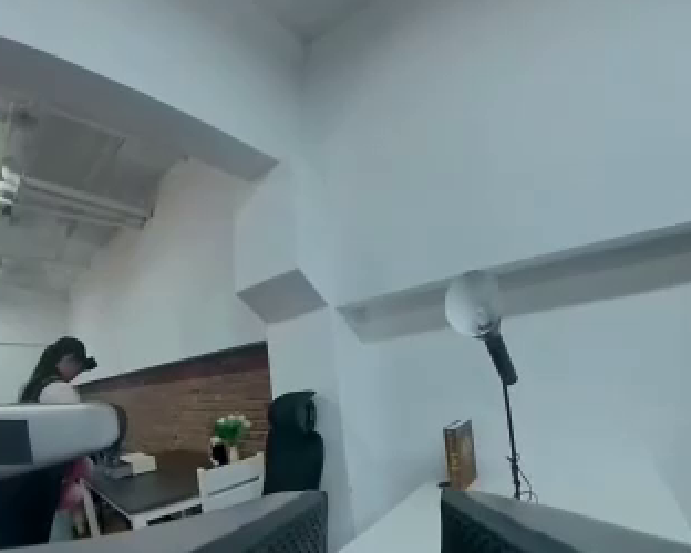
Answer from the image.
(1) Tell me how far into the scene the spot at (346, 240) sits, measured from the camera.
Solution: 1.39m
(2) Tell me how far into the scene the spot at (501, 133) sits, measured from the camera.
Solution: 1.06m
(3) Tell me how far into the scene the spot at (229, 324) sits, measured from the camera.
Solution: 1.89m
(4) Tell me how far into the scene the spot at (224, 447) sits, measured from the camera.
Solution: 1.66m
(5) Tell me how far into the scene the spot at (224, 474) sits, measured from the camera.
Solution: 1.30m
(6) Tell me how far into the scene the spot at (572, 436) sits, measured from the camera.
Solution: 0.86m
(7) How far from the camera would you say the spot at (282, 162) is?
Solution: 1.47m
